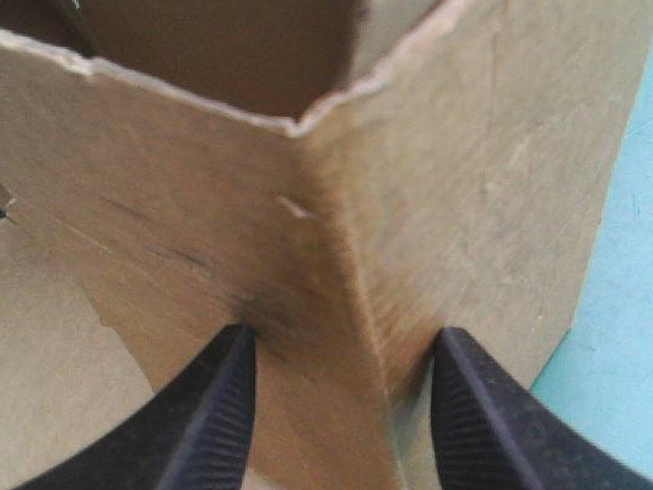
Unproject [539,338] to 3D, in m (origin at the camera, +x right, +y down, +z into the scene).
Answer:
(0.071, 0.031, 0.203)

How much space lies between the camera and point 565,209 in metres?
0.154

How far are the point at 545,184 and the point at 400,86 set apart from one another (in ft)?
0.235

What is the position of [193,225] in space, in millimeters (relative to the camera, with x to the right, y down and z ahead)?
(-22, -3, 102)

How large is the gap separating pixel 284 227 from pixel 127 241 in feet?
0.198

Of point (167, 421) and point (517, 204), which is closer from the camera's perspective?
point (167, 421)

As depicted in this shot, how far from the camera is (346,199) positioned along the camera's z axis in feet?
0.244

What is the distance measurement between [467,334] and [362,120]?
0.196ft

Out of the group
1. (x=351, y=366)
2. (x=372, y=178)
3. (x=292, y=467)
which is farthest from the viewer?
(x=292, y=467)

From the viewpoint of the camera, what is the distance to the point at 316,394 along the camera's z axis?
0.130 metres

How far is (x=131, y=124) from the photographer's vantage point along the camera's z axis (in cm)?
8.9

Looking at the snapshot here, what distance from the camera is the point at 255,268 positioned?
3.93 inches

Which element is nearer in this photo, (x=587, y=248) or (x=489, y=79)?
(x=489, y=79)

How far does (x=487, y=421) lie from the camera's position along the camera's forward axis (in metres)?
0.087

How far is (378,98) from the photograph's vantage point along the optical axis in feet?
0.228

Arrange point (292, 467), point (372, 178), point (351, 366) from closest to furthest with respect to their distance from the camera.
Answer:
1. point (372, 178)
2. point (351, 366)
3. point (292, 467)

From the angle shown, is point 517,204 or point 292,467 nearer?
point 517,204

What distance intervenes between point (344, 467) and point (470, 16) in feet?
0.402

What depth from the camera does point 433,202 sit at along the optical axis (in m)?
0.092

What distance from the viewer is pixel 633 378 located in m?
0.222

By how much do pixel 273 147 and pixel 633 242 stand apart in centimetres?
21.9

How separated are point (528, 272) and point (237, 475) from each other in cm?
8.7

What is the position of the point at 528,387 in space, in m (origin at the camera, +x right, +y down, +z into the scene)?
(0.074, 0.052, 0.226)
